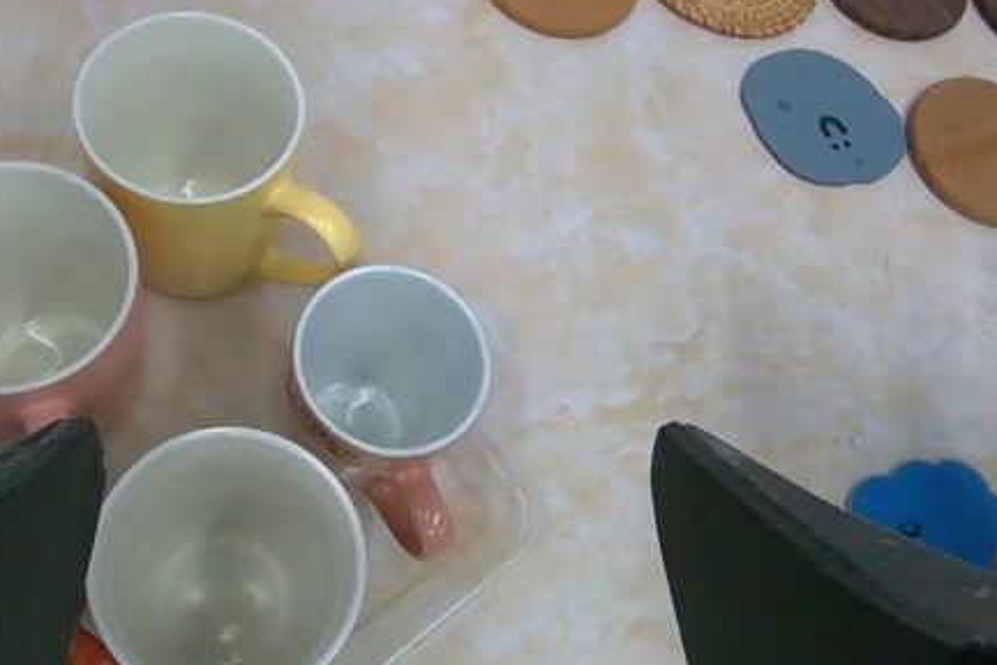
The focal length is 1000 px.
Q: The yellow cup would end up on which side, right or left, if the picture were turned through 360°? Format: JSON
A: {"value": "left"}
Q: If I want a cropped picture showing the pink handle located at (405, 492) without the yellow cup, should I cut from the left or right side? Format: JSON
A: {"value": "left"}
